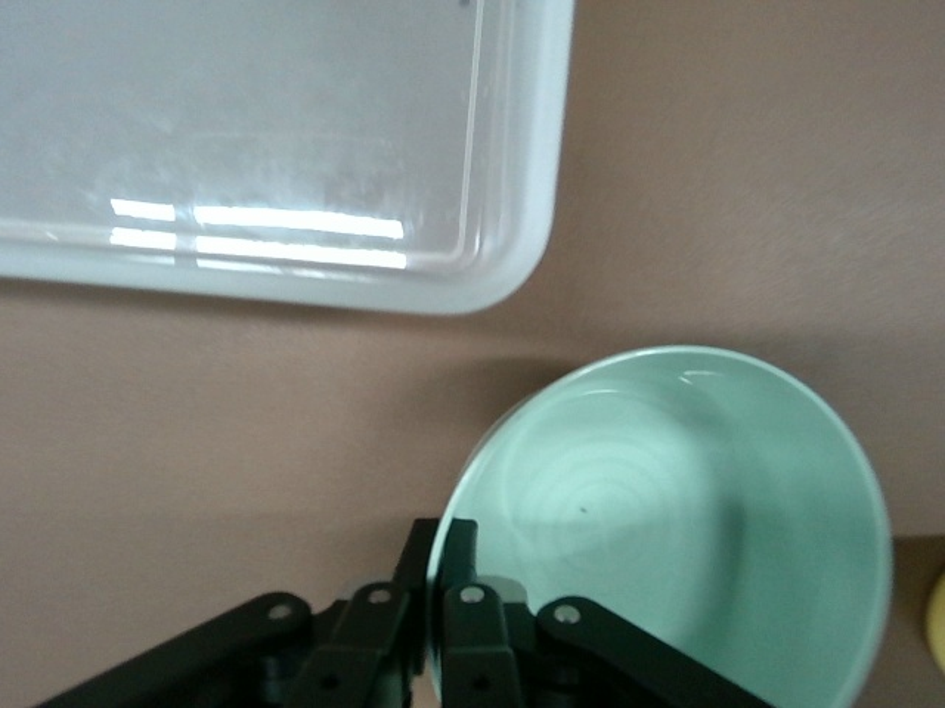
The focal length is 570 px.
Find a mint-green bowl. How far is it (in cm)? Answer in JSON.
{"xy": [681, 487], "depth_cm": 18.4}
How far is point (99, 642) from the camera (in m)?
0.192
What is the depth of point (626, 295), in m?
0.181
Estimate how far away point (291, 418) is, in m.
0.185
